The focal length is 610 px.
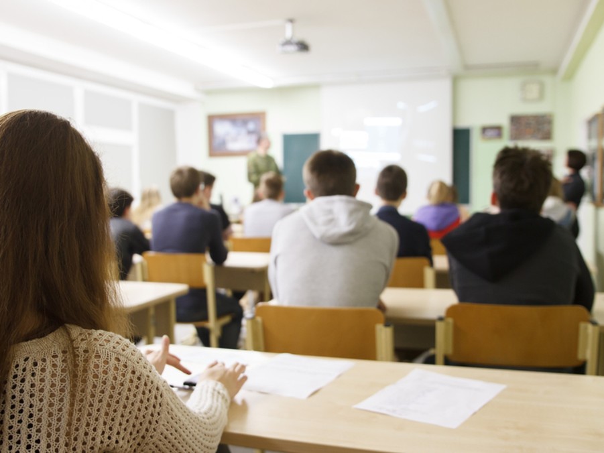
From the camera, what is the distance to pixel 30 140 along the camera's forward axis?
903 millimetres

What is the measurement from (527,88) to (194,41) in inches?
186

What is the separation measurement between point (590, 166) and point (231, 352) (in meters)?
5.25

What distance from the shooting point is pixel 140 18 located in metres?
5.87

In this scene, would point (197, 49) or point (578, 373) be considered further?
point (197, 49)

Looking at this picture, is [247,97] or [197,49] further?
[247,97]

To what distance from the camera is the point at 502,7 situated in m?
5.62

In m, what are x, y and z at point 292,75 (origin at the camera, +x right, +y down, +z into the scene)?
(-0.14, -2.20, 8.84)

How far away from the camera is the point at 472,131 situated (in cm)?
892

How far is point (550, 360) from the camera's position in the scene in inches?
75.6

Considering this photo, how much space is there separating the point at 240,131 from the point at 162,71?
76.1 inches

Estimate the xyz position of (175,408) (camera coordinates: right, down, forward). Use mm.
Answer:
(-217, 311, 1027)

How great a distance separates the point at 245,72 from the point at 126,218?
470cm

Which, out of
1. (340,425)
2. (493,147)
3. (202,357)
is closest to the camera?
(340,425)

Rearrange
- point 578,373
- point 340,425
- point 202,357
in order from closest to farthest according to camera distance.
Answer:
point 340,425
point 202,357
point 578,373

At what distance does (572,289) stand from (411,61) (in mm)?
6518

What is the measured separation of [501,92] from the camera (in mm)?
8761

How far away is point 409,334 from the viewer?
9.46ft

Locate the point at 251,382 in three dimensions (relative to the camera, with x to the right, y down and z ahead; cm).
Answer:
(-12, 38, 148)

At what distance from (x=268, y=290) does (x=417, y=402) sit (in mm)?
3006

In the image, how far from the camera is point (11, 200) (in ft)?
2.87

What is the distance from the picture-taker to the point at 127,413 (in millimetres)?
938

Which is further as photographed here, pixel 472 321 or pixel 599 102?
pixel 599 102
